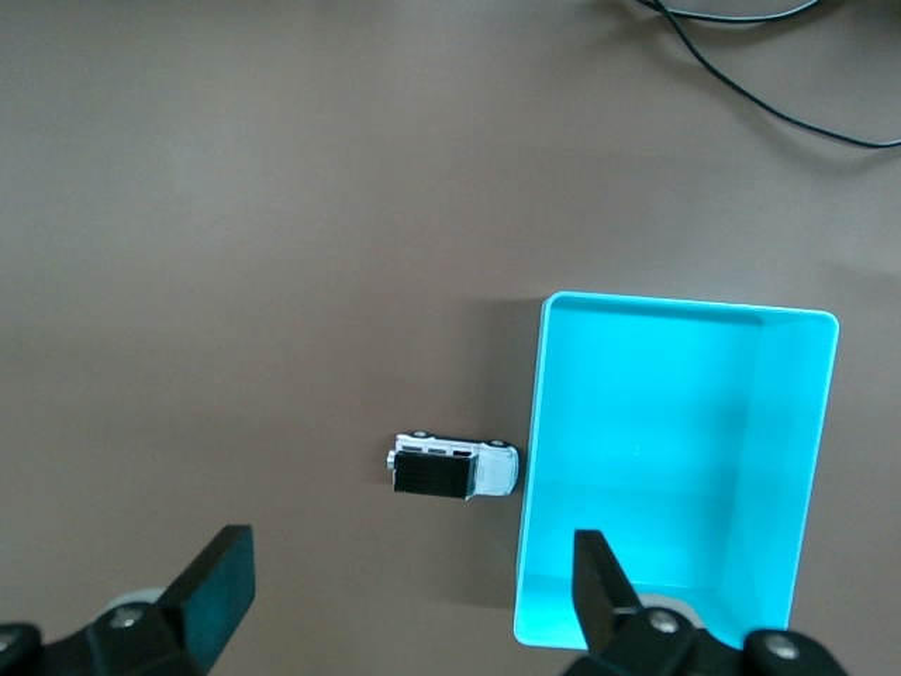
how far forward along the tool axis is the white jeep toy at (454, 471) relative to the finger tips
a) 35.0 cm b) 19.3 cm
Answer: a
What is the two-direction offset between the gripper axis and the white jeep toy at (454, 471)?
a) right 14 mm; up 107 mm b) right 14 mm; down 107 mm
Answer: b
